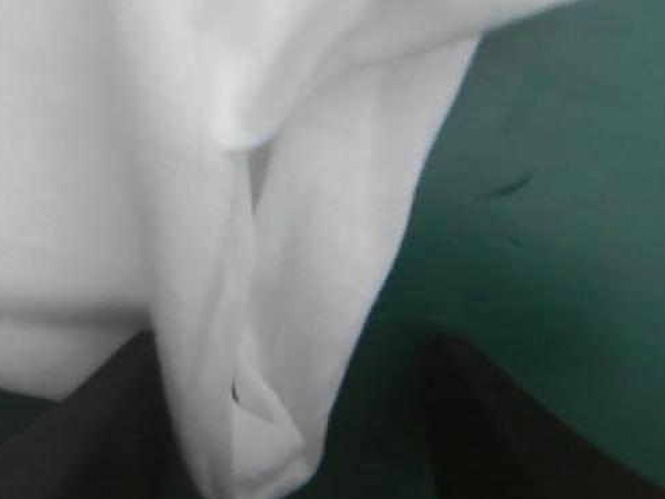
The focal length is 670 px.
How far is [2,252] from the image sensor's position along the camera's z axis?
0.115 metres

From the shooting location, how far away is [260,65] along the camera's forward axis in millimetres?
80

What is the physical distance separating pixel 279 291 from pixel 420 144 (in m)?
0.033

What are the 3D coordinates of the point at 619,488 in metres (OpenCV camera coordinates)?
(0.031, 0.026, 0.078)

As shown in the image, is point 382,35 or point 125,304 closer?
point 382,35

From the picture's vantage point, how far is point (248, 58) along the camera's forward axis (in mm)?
81

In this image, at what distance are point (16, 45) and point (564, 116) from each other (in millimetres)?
91

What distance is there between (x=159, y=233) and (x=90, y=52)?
40 mm

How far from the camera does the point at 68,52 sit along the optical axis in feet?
0.349

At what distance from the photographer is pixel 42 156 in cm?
11.1

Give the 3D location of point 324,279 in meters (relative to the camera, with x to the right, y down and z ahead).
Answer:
(-0.001, 0.005, 0.106)

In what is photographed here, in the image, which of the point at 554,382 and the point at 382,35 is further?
the point at 554,382

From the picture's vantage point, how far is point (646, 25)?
0.111 m

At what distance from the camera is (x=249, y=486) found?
0.110 m

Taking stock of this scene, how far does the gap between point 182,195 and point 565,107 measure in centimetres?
6.8

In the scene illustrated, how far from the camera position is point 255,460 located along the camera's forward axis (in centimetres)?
10.8

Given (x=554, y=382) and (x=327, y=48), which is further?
(x=554, y=382)

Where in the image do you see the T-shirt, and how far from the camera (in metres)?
[268, 425], 0.110 metres
